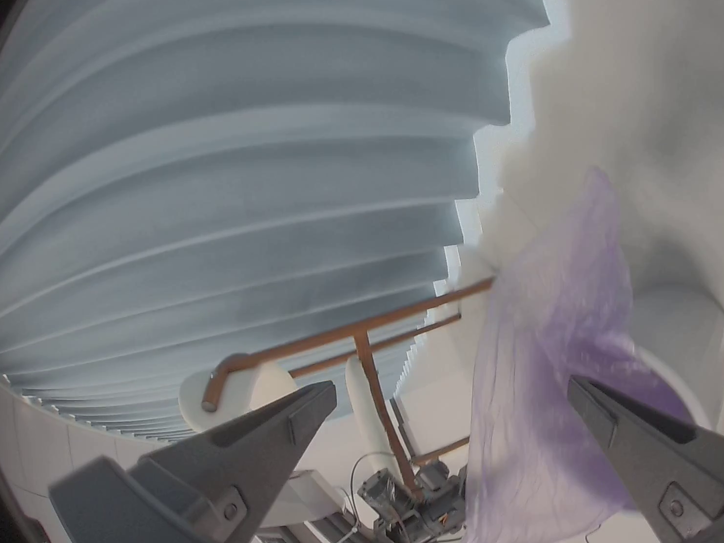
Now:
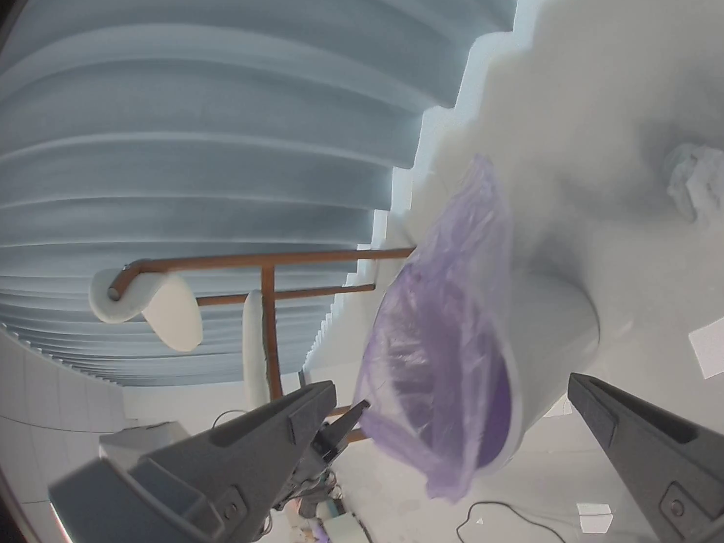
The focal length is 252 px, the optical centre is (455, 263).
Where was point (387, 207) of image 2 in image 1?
[459, 241]
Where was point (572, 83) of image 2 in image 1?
[637, 67]
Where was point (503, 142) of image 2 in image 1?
[576, 148]
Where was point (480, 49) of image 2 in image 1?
[518, 52]
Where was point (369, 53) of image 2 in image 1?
[406, 92]
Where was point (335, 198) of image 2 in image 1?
[405, 246]
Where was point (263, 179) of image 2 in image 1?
[328, 247]
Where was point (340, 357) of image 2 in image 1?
[433, 389]
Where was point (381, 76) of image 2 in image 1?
[425, 112]
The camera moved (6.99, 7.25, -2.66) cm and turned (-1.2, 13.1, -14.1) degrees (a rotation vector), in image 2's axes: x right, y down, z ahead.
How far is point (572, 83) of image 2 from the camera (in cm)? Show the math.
In image 1: (637, 67)
Lens distortion: too large to triangulate
Depth by eye ~ 34.6 cm
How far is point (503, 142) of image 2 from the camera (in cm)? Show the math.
In image 1: (576, 148)
Lens distortion: too large to triangulate
Depth by eye ~ 46.8 cm
